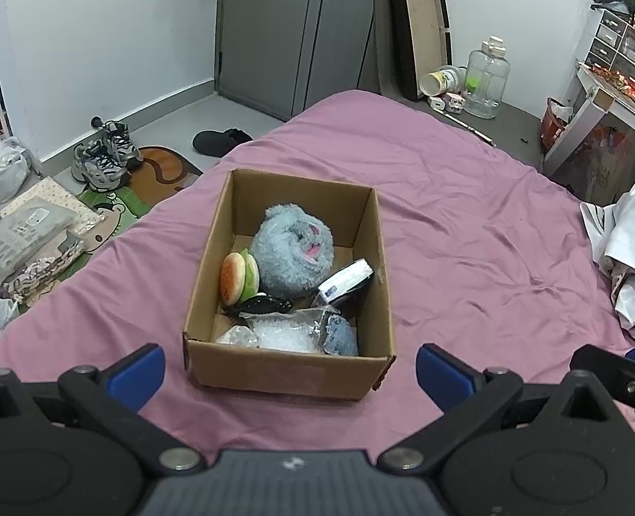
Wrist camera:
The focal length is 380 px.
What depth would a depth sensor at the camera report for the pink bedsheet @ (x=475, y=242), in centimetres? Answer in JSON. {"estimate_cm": 50.4}
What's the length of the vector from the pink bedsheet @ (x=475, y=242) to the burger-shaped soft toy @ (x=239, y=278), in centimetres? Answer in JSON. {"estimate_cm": 33.7}
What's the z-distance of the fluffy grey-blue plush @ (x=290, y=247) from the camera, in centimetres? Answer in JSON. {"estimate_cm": 36.1}
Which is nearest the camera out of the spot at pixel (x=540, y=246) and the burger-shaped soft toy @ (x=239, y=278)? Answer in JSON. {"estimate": "burger-shaped soft toy @ (x=239, y=278)"}
